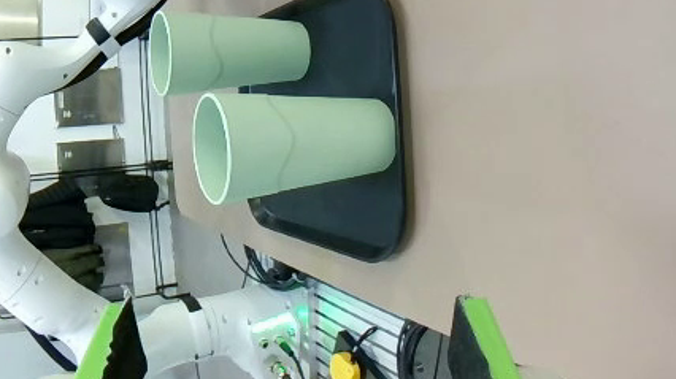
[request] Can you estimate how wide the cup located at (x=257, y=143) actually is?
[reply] 7.1 cm
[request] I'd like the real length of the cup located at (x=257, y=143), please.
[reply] 17.1 cm
